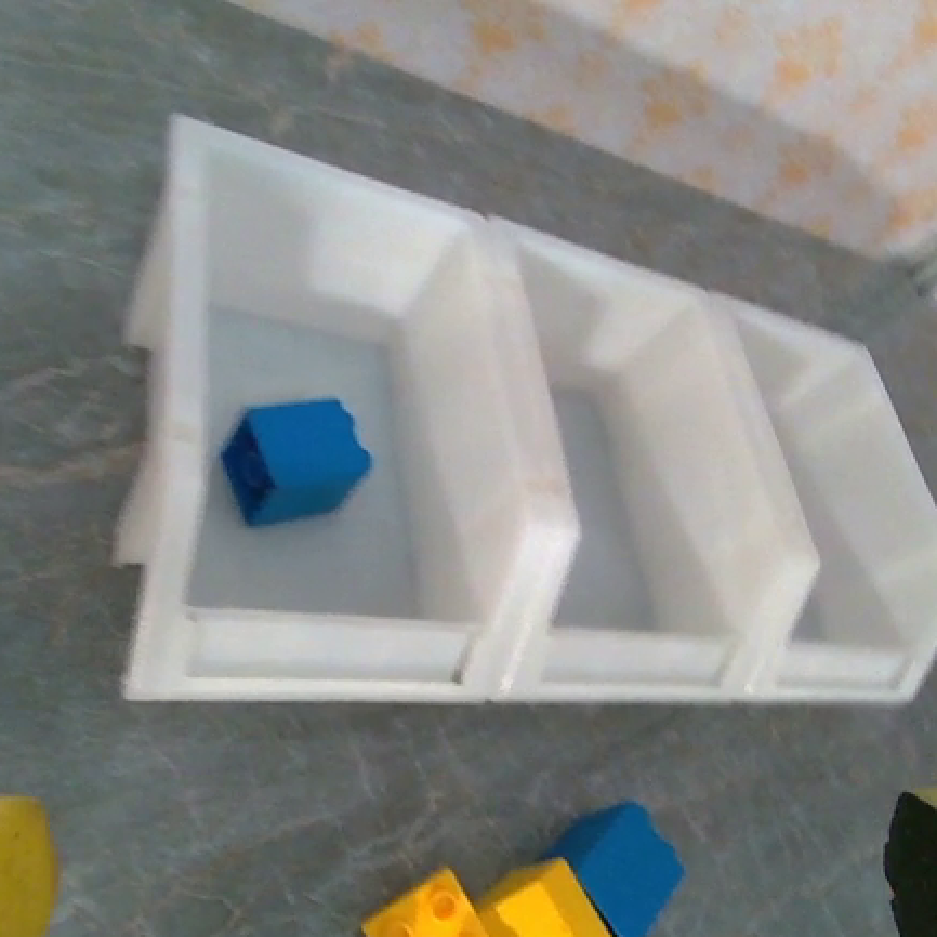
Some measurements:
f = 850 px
The yellow brick located at (539, 918) is, relative to the gripper in this image, on the right.
From the camera's view, the small blue lego located at (295, 459) is located, with respect to the hand, on the left.
The yellow brick located at (539, 918) is the target; the vertical direction the small blue lego located at (295, 459) needs to travel in the image is down.
